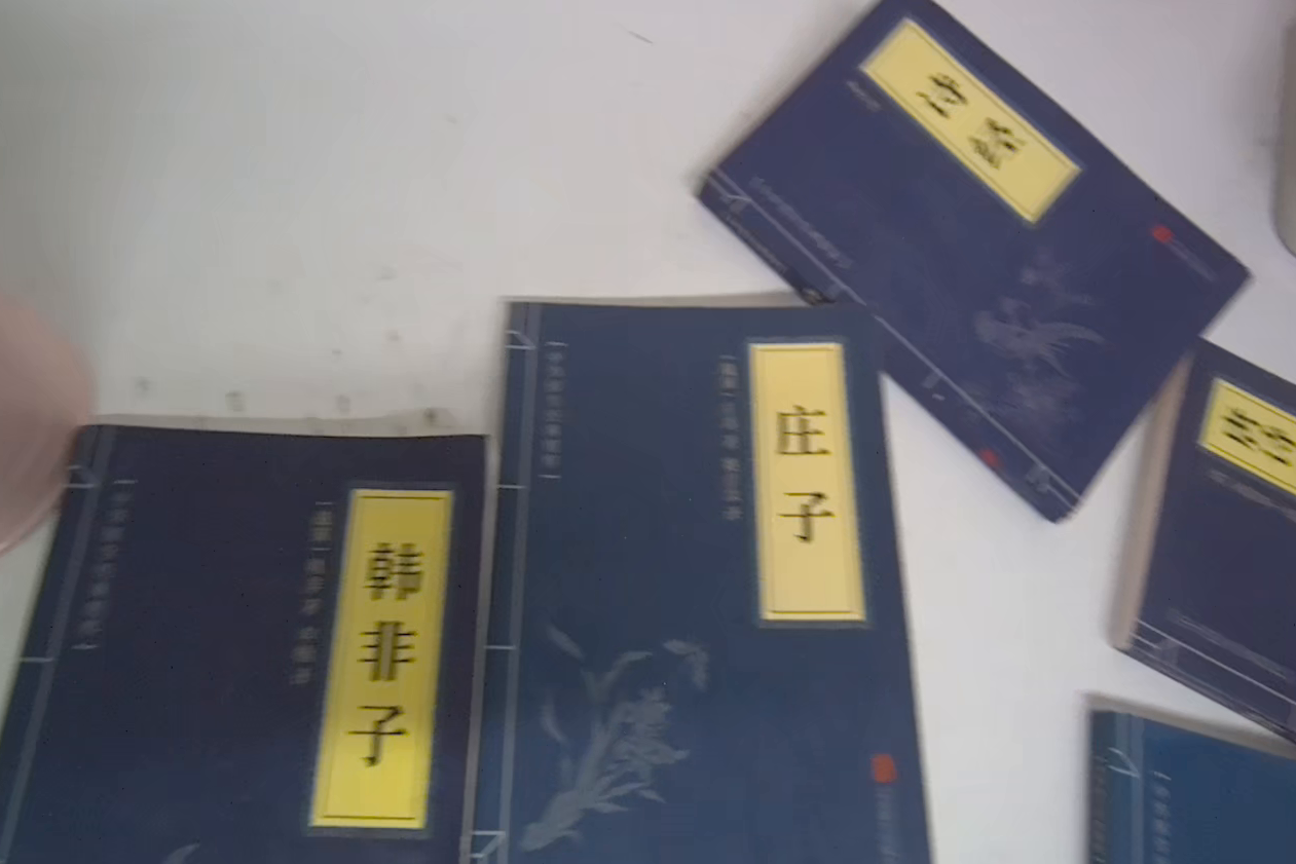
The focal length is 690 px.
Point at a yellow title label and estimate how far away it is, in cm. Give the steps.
Pixel: (926, 80)
Edge pixels: (883, 42), (1056, 197)
Size in the image = sqrt((1056 - 883)^2 + (197 - 42)^2) = 232 px
Physical size: about 9.9 cm
Distance from the camera = focal length * physical size / size in the image = 690 * 9.9 / 232 = 29.4 cm
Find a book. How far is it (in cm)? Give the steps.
Pixel: (926, 195)
Edge pixels: (795, 86), (1151, 398)
Size in the image = sqrt((1151 - 795)^2 + (398 - 86)^2) = 473 px
Physical size: about 19.1 cm
Distance from the camera = focal length * physical size / size in the image = 690 * 19.1 / 473 = 27.9 cm
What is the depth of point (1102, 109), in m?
0.335
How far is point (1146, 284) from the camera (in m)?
0.291
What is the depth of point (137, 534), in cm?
21.8
